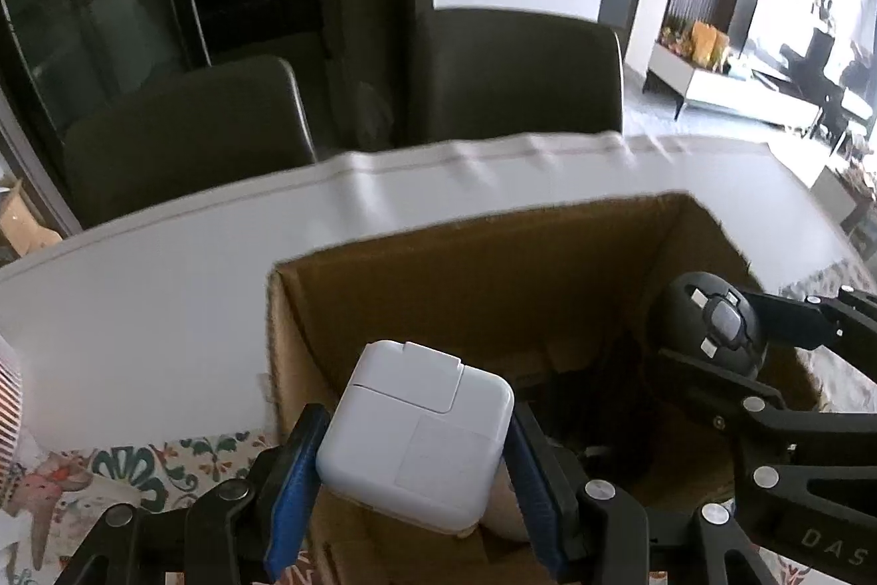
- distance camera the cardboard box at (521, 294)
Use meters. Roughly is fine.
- It's roughly 0.23 m from the lens.
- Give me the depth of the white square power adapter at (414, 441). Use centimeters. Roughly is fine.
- The camera is 9 cm from the white square power adapter at (414, 441).
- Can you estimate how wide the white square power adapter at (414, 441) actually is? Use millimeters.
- Around 42 mm, I'd say.
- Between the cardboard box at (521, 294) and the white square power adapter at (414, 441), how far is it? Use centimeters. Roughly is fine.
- They're about 16 cm apart.
